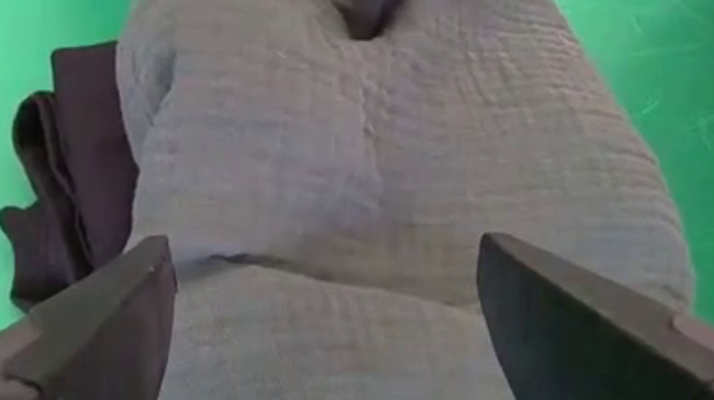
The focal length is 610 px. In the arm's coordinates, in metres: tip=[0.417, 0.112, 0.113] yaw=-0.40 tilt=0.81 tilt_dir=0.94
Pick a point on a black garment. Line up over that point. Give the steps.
Black garment: pixel (75, 172)
Where the gripper would land: (274, 318)
Gap right in the picture ≈ -0.053 m
Gap up in the picture ≈ 0.049 m
Picture right, in the arm's axes = (cos(yaw), sin(yaw)) = (cos(-0.40), sin(-0.40)) = (0.921, -0.389)
Picture up, in the arm's axes = (-sin(yaw), cos(yaw)) = (0.389, 0.921)
Move = gap right · picture right + gap up · picture up = -0.053 · (0.921, -0.389) + 0.049 · (0.389, 0.921) = (-0.030, 0.066) m
New position = tip + move = (0.417, 0.112) + (-0.030, 0.066) = (0.387, 0.178) m
Distance to move = √((-0.030)² + 0.066²) = 0.072 m
Lined up before the move (within 0.02 m)? 0.072 ≥ 0.02, so no
